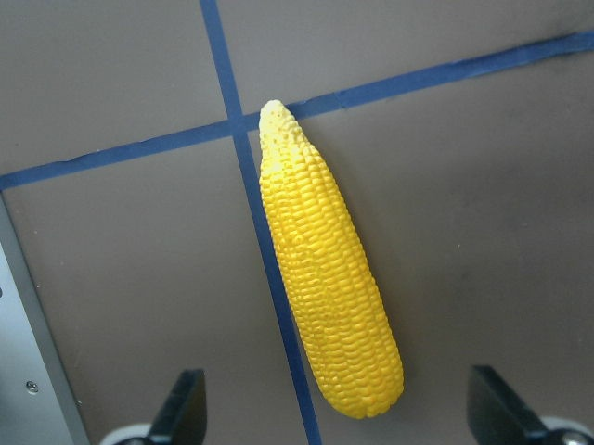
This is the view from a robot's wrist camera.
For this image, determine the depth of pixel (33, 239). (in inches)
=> approx. 12.3 inches
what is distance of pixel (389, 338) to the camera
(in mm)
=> approx. 240 millimeters
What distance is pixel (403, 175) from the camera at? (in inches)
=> approx. 9.7 inches
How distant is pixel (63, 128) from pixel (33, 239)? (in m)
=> approx. 0.088 meters
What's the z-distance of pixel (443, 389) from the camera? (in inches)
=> approx. 10.7 inches
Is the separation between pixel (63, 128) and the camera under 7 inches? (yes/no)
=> no
